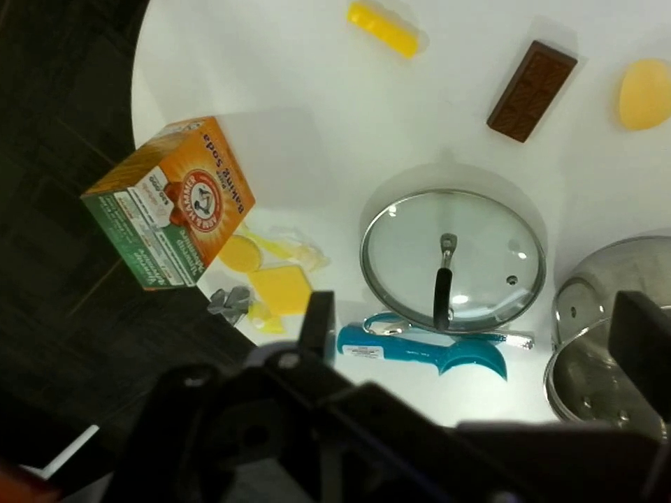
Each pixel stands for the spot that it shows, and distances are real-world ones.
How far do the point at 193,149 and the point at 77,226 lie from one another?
147.2 centimetres

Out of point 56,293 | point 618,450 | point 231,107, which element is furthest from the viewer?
point 56,293

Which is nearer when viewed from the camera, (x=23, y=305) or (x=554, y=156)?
(x=554, y=156)

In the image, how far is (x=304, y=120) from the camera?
425 millimetres

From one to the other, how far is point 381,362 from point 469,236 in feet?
0.69

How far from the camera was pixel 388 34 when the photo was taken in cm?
35.7

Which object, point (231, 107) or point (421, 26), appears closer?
point (421, 26)

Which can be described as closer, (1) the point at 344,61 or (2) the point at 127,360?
(1) the point at 344,61

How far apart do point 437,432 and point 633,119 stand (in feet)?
1.16

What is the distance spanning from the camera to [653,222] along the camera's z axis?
391mm

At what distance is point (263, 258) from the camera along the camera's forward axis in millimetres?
539

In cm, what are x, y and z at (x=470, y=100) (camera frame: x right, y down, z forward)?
(10.1, -11.3, 37.7)

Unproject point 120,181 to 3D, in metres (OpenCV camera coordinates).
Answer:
(-0.149, -0.049, 0.371)

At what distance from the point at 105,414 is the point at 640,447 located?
2716 mm

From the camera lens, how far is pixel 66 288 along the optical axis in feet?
6.32

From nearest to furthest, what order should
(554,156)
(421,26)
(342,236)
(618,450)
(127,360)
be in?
(618,450) < (421,26) < (554,156) < (342,236) < (127,360)

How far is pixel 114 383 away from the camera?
2.25 m

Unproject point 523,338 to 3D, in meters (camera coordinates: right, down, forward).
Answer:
(0.190, 0.088, 0.504)

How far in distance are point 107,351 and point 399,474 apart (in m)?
2.27

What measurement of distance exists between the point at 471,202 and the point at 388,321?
0.548ft

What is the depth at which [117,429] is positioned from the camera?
2524 mm

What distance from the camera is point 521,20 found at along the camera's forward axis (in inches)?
13.19

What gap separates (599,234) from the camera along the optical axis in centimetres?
41.1
